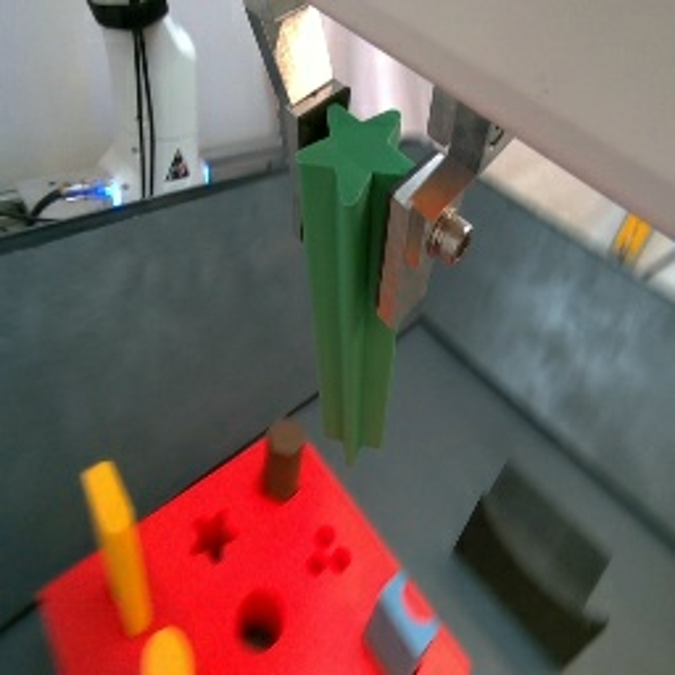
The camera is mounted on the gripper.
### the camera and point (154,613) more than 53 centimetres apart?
Nope.

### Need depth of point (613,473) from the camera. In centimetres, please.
52.1 centimetres.

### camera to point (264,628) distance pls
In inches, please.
13.4 inches.

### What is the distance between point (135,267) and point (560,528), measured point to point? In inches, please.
19.0 inches.

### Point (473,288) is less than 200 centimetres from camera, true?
Yep.

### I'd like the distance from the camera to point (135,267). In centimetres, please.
39.5 centimetres.

